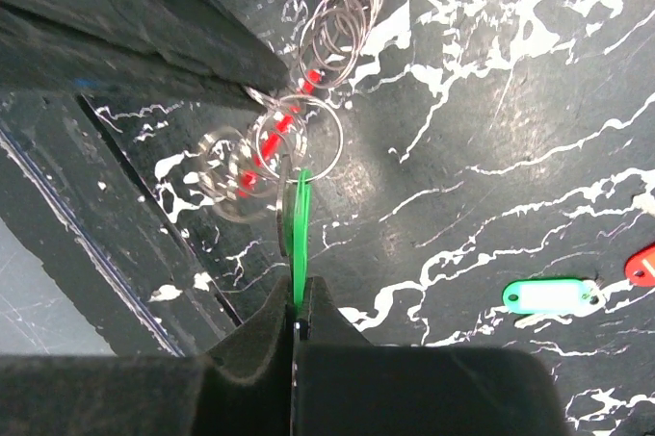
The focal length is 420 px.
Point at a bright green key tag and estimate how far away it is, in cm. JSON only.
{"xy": [565, 295], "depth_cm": 25.0}
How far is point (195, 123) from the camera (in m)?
0.253
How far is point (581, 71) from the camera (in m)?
0.204
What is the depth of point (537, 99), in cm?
21.3
